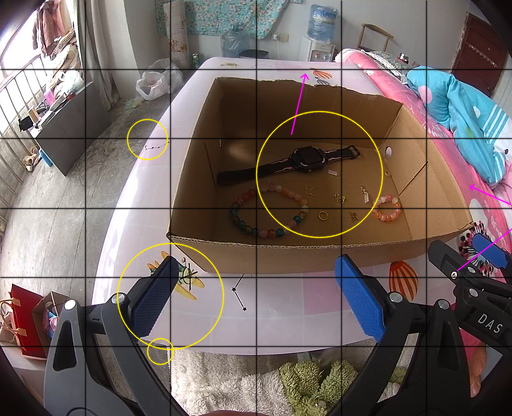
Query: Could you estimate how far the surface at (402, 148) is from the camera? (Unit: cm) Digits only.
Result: 24.1
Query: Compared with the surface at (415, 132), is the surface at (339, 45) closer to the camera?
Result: no
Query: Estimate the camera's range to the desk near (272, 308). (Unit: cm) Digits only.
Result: 19.3
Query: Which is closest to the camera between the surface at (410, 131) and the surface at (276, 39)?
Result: surface at (410, 131)
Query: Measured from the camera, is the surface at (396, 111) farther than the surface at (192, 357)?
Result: yes
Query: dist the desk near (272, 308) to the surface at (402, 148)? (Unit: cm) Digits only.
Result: 29.7
